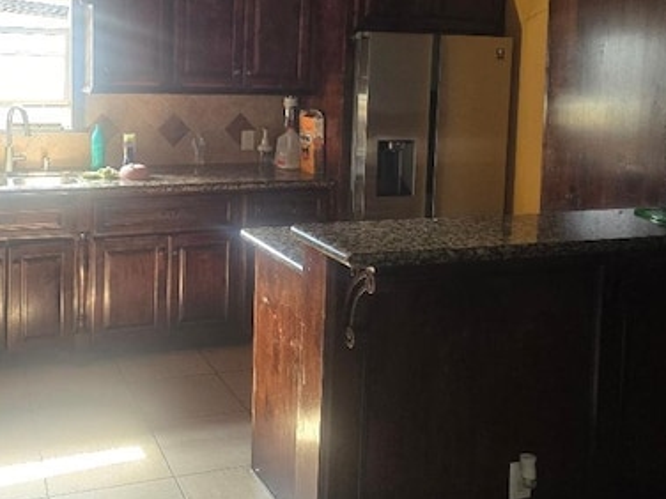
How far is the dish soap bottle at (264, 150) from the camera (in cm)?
463.3
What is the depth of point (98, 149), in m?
4.199
